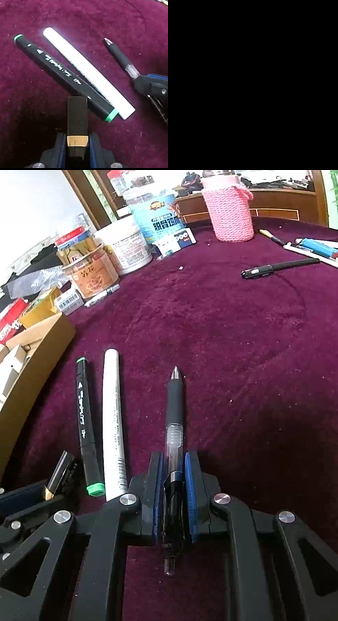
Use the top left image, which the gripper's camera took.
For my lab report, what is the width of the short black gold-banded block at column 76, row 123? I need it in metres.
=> Something like 0.016 m.
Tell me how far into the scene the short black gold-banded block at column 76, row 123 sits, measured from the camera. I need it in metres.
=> About 0.120 m from the camera.
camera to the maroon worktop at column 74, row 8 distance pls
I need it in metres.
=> Around 0.233 m.
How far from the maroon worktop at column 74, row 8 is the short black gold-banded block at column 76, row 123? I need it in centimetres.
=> Close to 20.6 cm.
